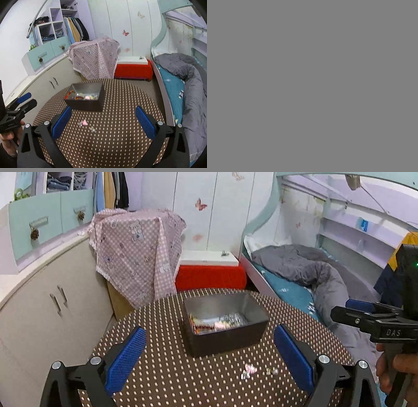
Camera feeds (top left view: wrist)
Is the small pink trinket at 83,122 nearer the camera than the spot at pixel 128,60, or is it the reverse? small pink trinket at 83,122
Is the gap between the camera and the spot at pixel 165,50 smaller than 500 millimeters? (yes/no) No.
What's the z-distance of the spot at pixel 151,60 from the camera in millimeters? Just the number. 1247
